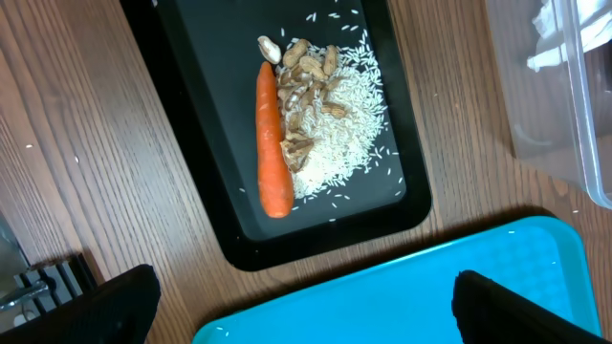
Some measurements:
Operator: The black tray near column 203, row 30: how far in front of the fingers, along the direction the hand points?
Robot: 222mm.
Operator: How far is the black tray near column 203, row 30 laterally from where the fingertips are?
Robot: 90mm to the left.
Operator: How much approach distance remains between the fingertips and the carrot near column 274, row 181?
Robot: 166mm.
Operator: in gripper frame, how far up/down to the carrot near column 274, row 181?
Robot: 52mm down.
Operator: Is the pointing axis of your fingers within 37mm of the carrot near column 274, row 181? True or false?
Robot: False.
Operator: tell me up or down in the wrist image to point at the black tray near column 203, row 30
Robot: Up.
